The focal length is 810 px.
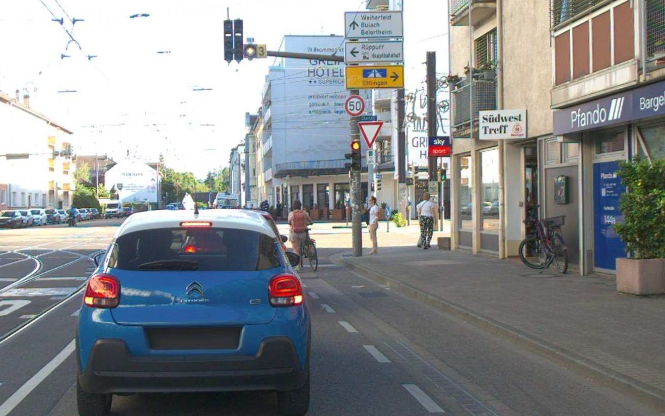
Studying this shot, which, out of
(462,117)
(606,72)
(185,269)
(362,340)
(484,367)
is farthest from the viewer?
(462,117)

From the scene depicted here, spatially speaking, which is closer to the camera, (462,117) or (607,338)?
(607,338)

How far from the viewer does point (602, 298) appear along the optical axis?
37.8 ft

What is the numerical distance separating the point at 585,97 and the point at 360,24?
1060 cm

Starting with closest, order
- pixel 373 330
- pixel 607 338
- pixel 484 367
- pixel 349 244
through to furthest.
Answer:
pixel 484 367, pixel 607 338, pixel 373 330, pixel 349 244

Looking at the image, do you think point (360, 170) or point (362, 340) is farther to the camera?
point (360, 170)

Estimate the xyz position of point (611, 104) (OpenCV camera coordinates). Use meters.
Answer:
(4.41, -1.56, 13.17)

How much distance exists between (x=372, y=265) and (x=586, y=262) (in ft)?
17.3

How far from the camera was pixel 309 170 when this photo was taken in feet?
225

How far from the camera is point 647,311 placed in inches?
401

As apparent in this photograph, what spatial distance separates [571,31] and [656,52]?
277 centimetres

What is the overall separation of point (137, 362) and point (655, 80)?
9.19 meters

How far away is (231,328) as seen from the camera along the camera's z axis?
217 inches

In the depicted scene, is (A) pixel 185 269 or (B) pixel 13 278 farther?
(B) pixel 13 278

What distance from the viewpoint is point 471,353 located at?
8567 millimetres

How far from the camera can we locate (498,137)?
18038 mm

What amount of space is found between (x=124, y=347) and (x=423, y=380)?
10.1 ft

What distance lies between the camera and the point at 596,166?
1499 cm

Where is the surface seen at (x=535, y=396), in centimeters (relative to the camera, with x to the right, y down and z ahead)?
(164, 145, 671)

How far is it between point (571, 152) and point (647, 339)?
323 inches

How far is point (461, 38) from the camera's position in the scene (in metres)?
22.5

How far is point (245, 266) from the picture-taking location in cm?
557

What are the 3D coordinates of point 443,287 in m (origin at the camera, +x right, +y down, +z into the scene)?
(1.86, 1.28, 13.94)
